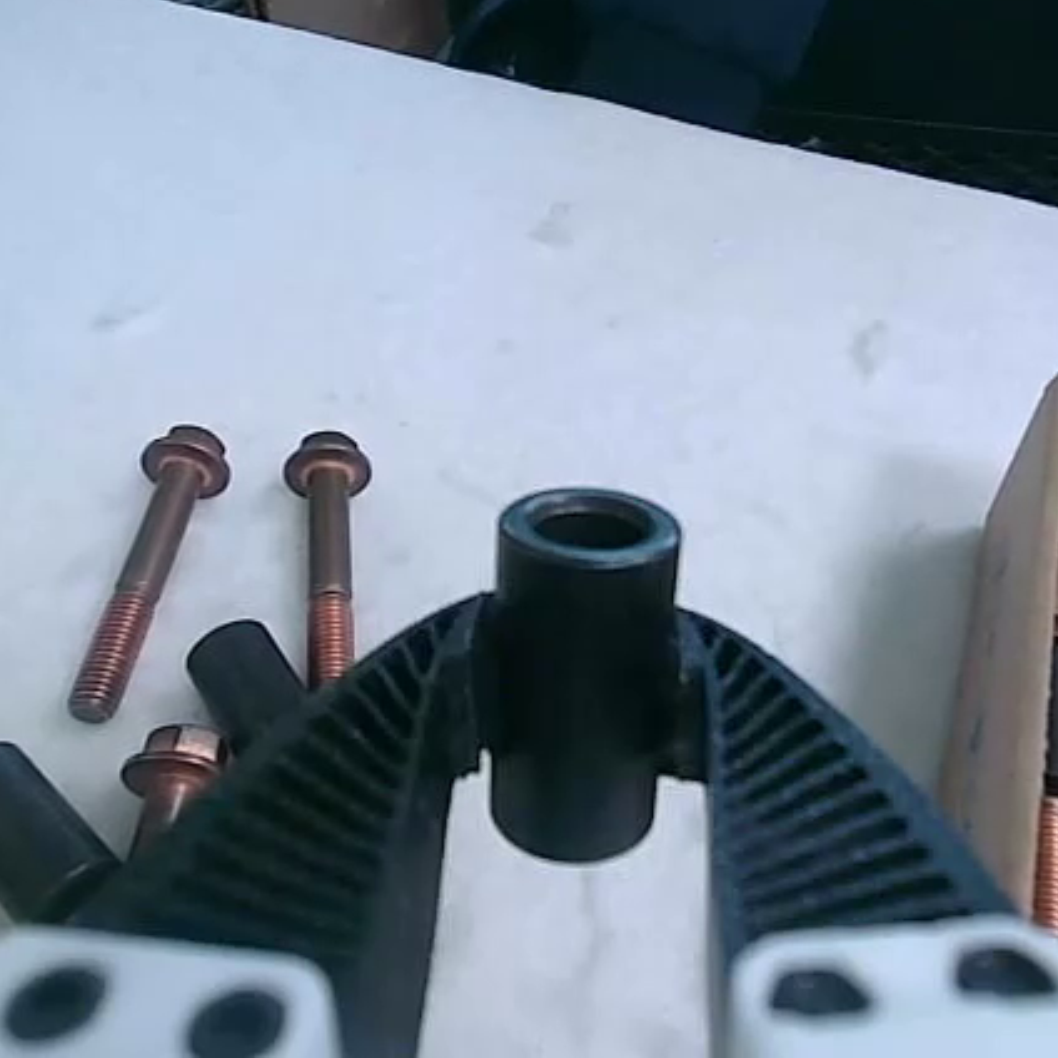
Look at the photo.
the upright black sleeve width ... 2.2 centimeters
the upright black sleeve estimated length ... 4.2 centimeters
